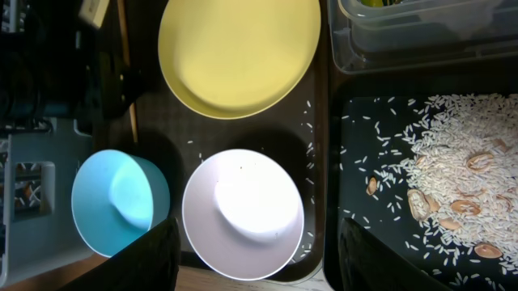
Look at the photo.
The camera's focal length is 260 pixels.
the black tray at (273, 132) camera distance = 27.8 centimeters
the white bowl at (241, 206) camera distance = 28.4 centimeters
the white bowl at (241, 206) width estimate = 12.0 centimeters
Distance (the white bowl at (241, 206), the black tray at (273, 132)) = 8.7 centimeters
